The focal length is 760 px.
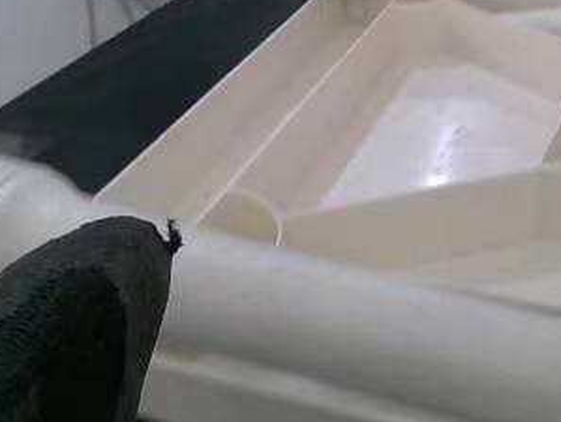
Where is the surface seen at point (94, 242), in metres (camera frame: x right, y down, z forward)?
(-0.021, 0.004, 0.090)

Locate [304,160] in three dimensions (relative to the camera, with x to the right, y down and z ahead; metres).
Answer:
(0.010, -0.022, 0.334)

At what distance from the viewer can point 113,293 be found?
0.276 feet

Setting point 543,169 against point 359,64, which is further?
point 359,64

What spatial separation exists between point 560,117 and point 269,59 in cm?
15.1

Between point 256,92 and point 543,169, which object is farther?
point 256,92

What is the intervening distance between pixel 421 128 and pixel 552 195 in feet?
0.337

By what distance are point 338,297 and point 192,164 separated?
0.521 ft

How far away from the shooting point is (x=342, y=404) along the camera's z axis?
20.0cm

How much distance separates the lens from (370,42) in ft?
1.281

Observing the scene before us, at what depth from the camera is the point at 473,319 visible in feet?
0.603

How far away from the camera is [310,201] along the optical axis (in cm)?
31.6

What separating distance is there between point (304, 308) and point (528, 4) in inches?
10.22

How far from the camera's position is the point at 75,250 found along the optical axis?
87mm

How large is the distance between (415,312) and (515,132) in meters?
0.169

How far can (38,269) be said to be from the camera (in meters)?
0.083

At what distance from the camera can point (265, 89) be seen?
38.8 centimetres

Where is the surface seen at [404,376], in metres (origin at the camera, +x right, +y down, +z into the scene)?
(0.030, 0.039, 0.187)

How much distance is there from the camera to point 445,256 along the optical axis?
0.881ft

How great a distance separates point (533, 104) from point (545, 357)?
200 mm
